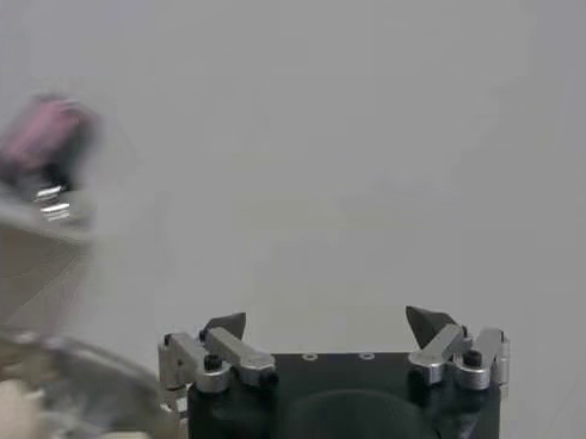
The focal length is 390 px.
In this image, the depth of pixel x=297, y=280 is roughly sixty-three centimetres.
In camera coordinates, pixel x=204, y=86 has a depth of ninety-four centimetres.
By my estimate, pixel x=481, y=285 is fifty centimetres from the camera.
The distance from the camera to pixel x=334, y=201 is sixty-five centimetres.
The depth of pixel x=145, y=305 is seventy-seven centimetres.
Pixel x=32, y=243 and pixel x=334, y=201 sit about eighty-five centimetres from each other.
Pixel x=32, y=243 lies at roughly one hundred five centimetres from the camera.
